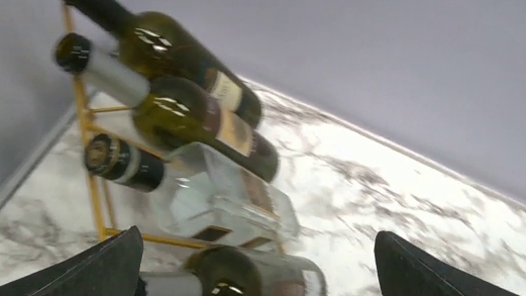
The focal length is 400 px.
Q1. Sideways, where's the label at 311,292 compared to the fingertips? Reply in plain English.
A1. Something like 0.042 metres to the right.

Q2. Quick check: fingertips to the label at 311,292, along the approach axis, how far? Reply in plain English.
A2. 0.093 metres.

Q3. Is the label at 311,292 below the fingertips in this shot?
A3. Yes.

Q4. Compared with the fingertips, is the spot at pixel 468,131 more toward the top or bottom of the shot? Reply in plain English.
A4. The spot at pixel 468,131 is closer to the top edge than the fingertips.

